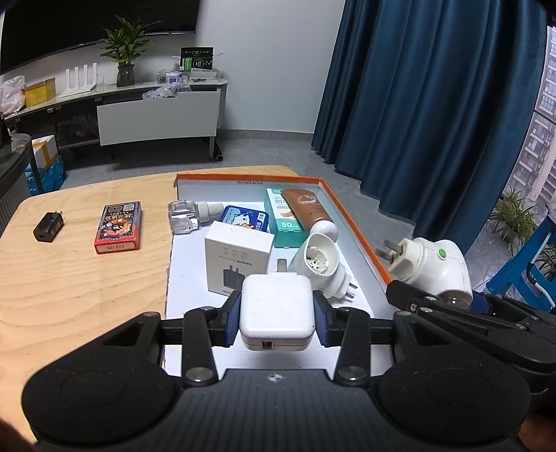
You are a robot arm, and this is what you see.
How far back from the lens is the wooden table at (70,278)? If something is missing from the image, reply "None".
23.3 cm
